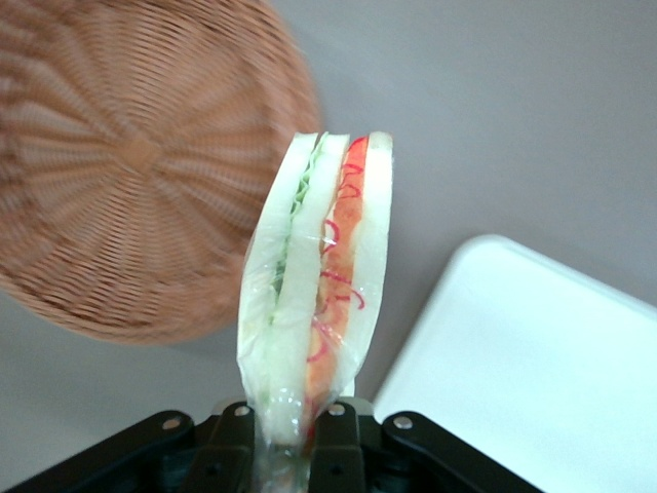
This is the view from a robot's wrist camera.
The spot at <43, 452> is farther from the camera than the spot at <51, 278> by 0.081 meters.
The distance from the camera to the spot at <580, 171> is 0.320 meters.
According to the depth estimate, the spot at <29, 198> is 0.330 meters from the camera.
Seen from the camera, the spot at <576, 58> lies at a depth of 0.302 meters.
